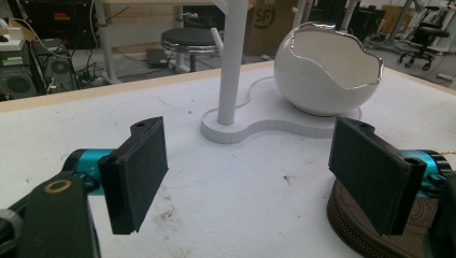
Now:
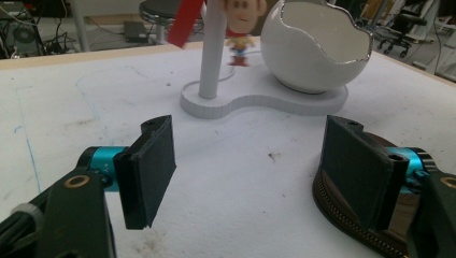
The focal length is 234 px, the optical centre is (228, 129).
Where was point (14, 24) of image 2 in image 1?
[52, 58]
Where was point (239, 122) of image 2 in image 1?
[255, 145]
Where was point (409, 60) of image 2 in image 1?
[432, 73]
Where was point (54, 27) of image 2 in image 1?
[85, 58]
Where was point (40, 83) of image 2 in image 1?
[80, 115]
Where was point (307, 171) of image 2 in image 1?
[321, 193]
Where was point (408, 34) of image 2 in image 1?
[430, 47]
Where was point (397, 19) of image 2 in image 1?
[417, 32]
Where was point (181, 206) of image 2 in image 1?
[203, 226]
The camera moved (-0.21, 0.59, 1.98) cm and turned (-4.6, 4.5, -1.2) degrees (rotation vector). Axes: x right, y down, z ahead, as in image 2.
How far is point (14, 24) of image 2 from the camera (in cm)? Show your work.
In image 1: (52, 58)
Lens distortion: small
With the camera's turn undone = (52, 58) rotated by (4.6, -4.5, 1.2) degrees = (17, 27)
Shift in x = 17 - 14 = 3 px, too small to triangulate
Depth ≈ 116.0 cm
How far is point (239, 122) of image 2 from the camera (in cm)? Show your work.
In image 1: (255, 145)
Lens distortion: small
With the camera's turn undone = (255, 145) rotated by (4.6, -4.5, 1.2) degrees = (236, 127)
Shift in y = 127 - 122 = 5 px, too small to triangulate
Depth ≈ 25.4 cm
